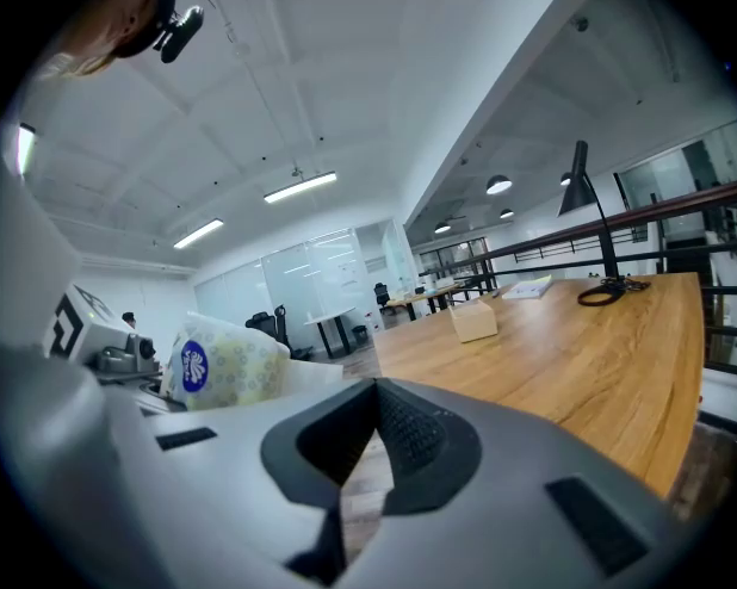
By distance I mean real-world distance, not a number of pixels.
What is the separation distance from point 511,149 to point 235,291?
7.402m

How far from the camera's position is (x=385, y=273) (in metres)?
5.058

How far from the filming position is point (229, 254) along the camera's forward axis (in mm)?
3650

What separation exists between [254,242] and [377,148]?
3280 millimetres

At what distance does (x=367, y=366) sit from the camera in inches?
92.06

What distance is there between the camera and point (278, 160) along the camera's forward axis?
8.572 feet

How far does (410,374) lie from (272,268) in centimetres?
401.0

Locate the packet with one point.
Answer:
[225,361]

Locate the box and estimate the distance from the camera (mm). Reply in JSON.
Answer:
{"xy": [472, 321], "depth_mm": 477}

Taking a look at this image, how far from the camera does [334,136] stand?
2.452 meters

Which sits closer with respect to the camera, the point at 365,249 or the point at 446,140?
the point at 446,140

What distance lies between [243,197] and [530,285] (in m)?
4.399

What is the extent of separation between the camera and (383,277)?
509.3 centimetres

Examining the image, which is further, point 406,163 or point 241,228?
point 241,228

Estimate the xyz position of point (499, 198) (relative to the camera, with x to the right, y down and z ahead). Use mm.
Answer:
(4467, -3310, 4884)

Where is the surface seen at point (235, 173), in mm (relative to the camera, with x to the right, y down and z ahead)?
(-2444, -2177, 2498)

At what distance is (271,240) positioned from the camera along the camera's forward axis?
3.668m

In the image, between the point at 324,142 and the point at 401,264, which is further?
the point at 401,264

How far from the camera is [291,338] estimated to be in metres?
3.689
